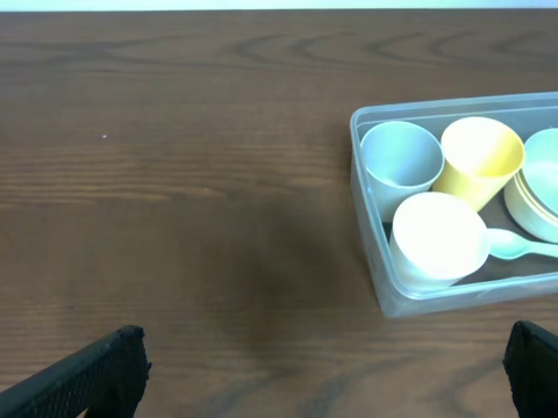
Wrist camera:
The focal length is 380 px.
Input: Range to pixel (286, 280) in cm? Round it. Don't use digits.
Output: thirty-seven centimetres
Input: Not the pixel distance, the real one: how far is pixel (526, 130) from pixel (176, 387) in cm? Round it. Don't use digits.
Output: forty-two centimetres
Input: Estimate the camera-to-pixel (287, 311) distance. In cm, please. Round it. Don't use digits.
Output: thirty-five centimetres
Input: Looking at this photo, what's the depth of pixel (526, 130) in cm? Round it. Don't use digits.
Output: thirty-eight centimetres
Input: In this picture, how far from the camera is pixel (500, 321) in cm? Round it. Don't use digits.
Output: thirty-three centimetres
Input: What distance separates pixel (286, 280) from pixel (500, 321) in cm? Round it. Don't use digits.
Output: twenty-one centimetres
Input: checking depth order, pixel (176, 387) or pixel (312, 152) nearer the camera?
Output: pixel (176, 387)
